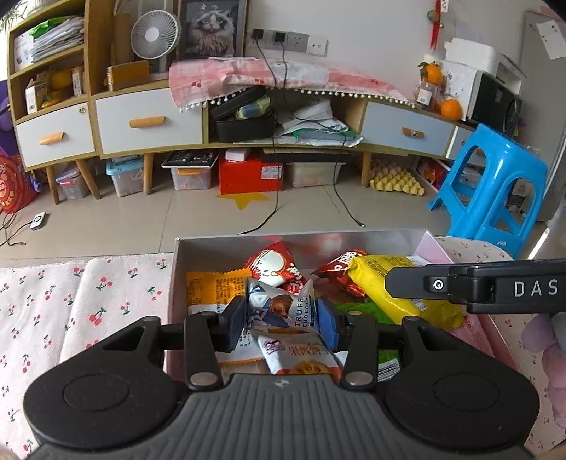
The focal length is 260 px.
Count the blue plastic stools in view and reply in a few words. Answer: One blue stool
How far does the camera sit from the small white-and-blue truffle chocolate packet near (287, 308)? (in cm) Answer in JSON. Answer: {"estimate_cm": 14.1}
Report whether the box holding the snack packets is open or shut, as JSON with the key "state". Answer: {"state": "open"}
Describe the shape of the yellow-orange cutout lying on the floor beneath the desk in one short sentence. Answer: It is shaped like a star.
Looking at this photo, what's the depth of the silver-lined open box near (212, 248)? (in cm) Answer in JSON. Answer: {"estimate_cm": 20.1}
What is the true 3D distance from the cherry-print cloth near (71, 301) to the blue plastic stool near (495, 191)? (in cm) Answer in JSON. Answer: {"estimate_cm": 101.1}
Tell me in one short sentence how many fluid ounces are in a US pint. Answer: There are 16 US fluid ounces in a US pint.
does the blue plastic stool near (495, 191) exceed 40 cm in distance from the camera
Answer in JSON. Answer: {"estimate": true}
